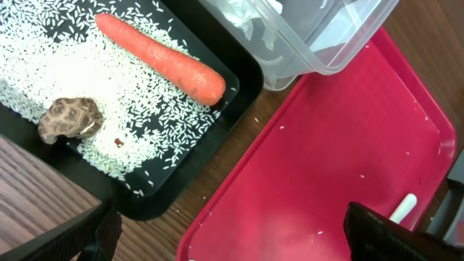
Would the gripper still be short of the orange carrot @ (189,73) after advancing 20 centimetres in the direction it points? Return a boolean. False
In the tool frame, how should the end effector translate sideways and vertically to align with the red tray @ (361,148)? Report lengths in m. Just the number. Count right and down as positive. [0.185, 0.098]
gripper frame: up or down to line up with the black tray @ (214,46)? up
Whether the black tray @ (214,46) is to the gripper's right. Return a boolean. False
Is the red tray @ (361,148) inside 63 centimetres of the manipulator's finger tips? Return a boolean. True
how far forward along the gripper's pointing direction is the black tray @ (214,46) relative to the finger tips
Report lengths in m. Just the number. 0.192
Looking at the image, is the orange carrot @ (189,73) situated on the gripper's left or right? left
